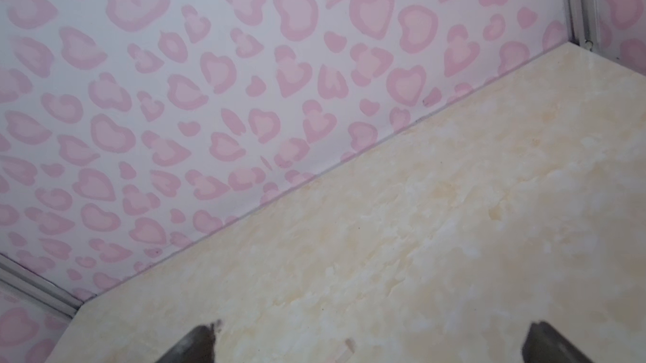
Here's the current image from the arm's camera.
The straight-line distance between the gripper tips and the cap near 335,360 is 28.3 cm.
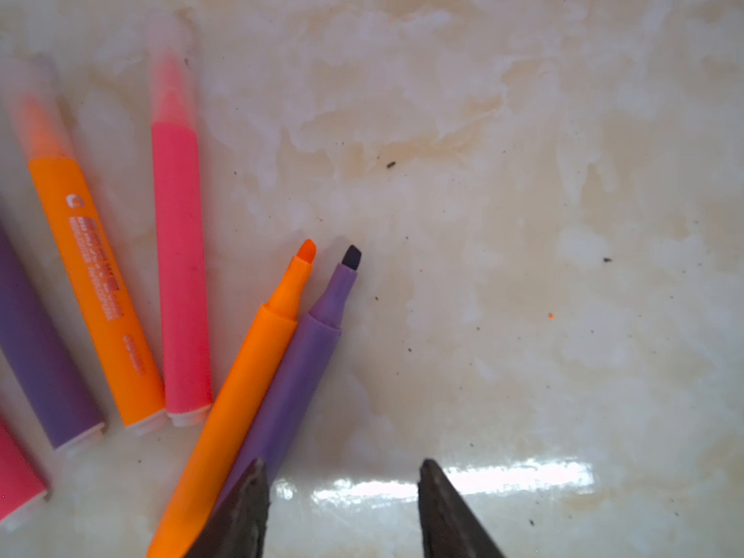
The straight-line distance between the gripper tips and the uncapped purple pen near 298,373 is 3.3 cm.
